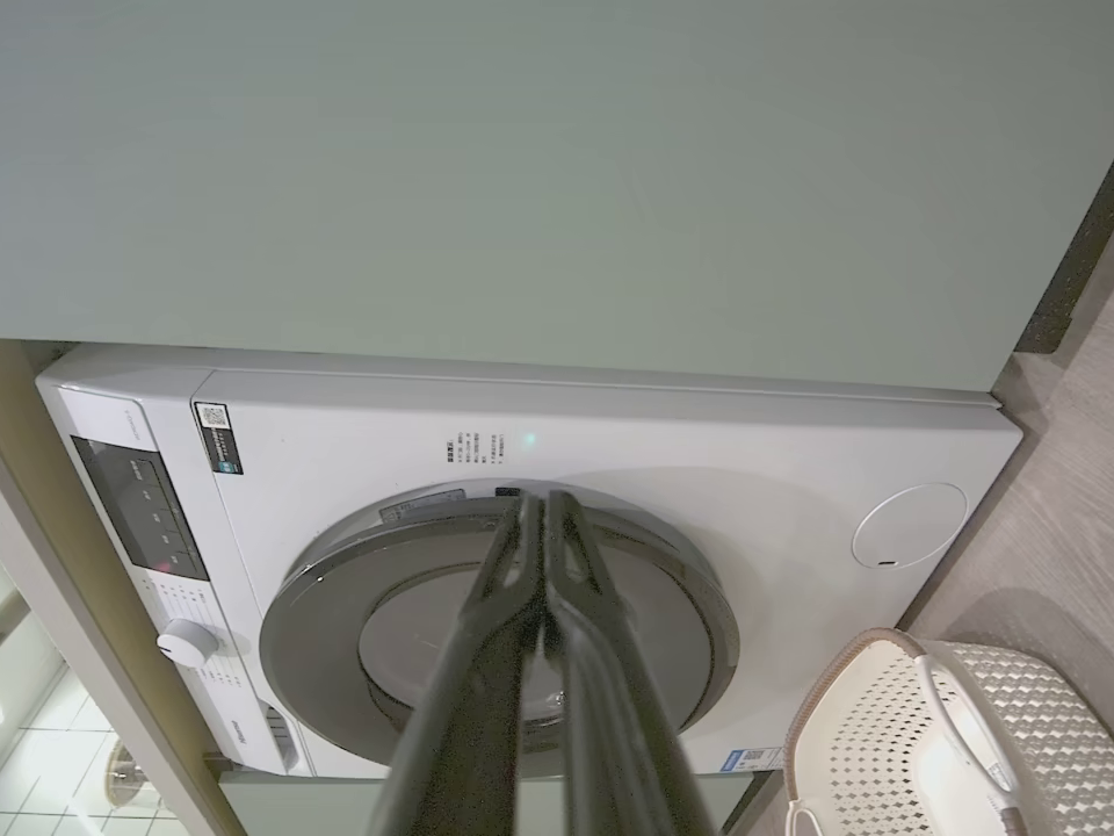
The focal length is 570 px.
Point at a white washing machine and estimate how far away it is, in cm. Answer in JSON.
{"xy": [305, 477], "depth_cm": 46.2}
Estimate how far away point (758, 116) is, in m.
0.340
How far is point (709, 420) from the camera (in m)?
0.454
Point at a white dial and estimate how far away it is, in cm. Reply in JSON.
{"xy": [187, 642], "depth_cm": 57.5}
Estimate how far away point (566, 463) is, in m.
0.461
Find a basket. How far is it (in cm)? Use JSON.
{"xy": [976, 762], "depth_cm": 36.8}
